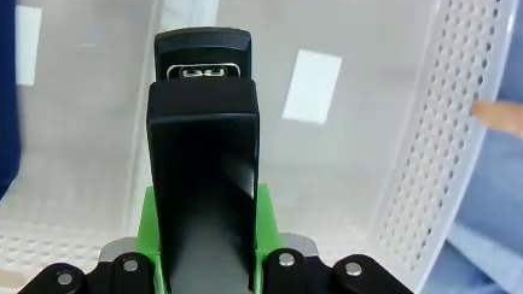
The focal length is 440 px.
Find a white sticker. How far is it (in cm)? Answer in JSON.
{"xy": [315, 72], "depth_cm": 30.5}
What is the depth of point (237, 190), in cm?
10.6
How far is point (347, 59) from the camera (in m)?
0.306
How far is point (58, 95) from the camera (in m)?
0.276
